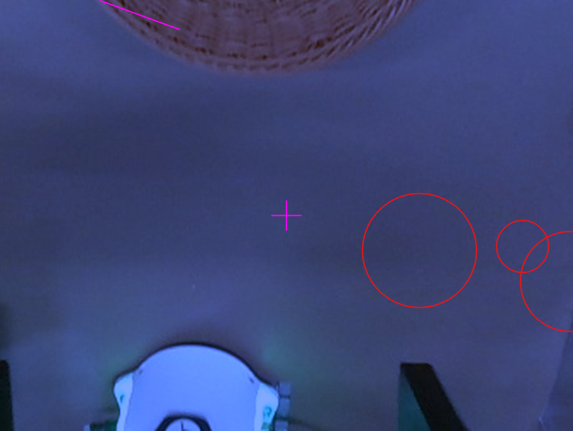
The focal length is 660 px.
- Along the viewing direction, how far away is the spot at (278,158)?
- 23.8 in
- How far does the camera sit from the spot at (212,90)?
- 22.4 in
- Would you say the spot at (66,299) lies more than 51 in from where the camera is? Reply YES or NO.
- NO
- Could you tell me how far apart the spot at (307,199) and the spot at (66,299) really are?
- 11.3 in
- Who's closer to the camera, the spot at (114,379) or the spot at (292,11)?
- the spot at (292,11)
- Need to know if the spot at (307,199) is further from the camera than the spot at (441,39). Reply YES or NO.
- YES
